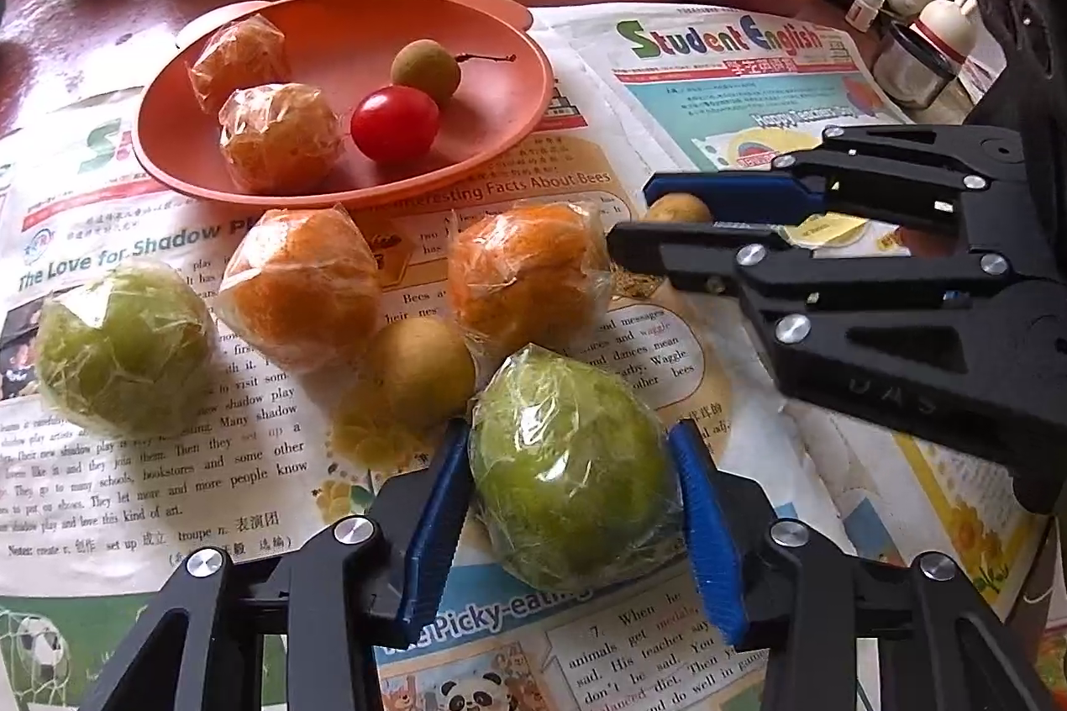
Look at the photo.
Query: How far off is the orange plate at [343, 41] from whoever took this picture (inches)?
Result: about 7.5 inches
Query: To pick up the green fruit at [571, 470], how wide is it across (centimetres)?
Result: about 3.9 centimetres
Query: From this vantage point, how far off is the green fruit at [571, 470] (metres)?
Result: about 0.091 metres
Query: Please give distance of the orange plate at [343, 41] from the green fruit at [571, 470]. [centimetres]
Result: about 20.4 centimetres
